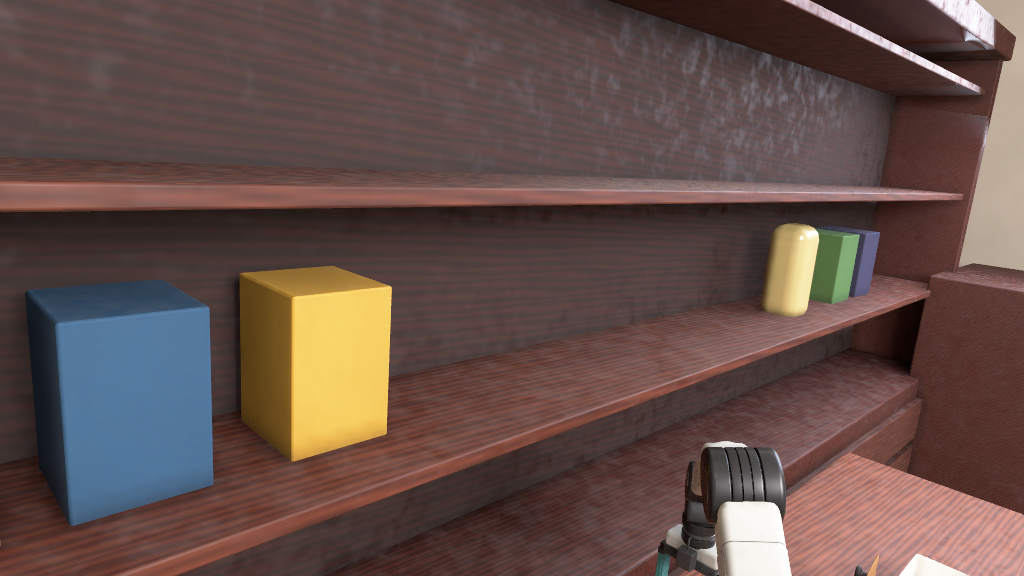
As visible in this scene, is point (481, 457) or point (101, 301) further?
point (481, 457)

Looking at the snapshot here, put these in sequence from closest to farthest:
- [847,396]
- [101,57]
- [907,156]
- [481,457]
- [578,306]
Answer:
[101,57], [481,457], [578,306], [847,396], [907,156]

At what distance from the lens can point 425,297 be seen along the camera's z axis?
1484 millimetres

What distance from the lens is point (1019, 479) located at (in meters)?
2.92

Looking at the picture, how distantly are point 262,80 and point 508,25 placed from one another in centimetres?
59.9

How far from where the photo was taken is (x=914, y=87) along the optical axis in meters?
2.94

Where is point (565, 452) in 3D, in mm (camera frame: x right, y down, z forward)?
(160, 491, 1975)

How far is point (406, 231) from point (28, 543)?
827 millimetres

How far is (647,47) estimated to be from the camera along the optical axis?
185.9cm

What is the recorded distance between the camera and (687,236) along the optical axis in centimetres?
221.2

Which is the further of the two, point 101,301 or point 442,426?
point 442,426

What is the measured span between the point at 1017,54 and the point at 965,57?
774mm

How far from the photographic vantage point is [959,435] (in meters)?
3.07

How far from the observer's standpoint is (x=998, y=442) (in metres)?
2.96

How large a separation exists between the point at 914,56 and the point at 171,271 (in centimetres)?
241.7

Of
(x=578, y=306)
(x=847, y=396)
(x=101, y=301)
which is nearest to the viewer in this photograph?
(x=101, y=301)

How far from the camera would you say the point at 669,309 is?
87.62 inches

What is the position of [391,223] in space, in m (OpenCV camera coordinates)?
(-0.251, -0.135, 1.381)

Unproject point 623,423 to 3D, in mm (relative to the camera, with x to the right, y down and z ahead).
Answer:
(365, 444, 2168)

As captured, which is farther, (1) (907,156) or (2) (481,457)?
(1) (907,156)

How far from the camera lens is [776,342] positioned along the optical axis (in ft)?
6.51

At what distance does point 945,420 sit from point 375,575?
9.361 ft

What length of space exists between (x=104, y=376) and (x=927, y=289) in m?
3.35
